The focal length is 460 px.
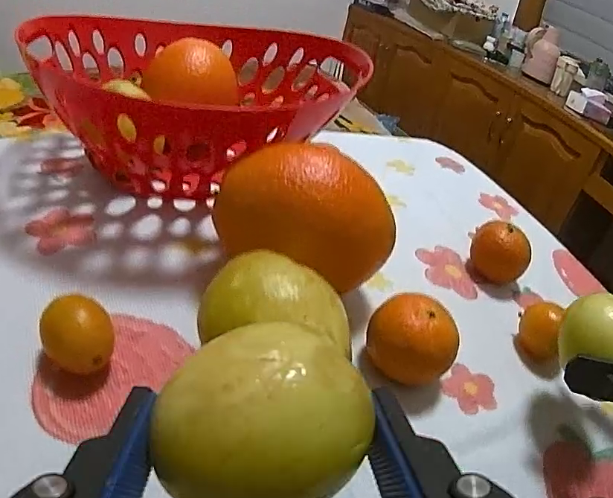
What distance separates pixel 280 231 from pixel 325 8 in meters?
2.37

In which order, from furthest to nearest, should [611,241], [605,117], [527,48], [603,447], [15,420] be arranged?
[527,48], [611,241], [605,117], [603,447], [15,420]

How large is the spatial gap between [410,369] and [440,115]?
1.78m

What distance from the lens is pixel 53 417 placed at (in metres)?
0.16

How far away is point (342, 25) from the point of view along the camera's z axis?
2.31 metres

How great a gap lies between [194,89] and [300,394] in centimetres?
28.6

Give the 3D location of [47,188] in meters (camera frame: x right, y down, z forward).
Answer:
(-0.177, -0.044, 0.278)

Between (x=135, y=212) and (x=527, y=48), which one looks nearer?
(x=135, y=212)

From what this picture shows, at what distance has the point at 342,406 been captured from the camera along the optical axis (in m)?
0.10

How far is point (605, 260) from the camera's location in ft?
4.96

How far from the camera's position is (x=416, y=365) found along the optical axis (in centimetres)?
20.2

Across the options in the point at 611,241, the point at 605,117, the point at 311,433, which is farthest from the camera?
the point at 611,241

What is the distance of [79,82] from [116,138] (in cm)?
4.1

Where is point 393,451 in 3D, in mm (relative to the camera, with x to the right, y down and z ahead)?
(20, 44, 93)

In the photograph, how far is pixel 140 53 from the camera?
0.37 metres

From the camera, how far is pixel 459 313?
280mm

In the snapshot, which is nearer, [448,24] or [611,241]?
[611,241]

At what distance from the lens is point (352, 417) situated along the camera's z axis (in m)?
0.10

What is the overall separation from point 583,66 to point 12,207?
2.00 meters

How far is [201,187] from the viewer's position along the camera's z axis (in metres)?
0.28

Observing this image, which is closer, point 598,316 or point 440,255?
point 598,316

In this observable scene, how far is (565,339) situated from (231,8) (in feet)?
7.32

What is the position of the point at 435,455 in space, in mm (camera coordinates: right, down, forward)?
(29, 44, 89)
